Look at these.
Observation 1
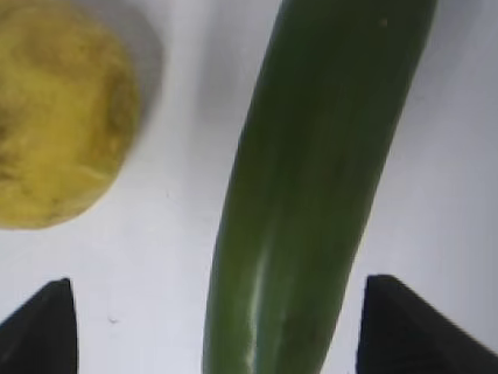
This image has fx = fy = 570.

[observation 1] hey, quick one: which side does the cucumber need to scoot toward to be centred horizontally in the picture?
Left
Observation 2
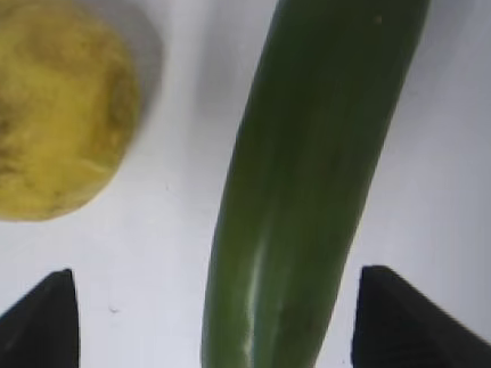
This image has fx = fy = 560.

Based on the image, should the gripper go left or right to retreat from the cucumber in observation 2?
Left
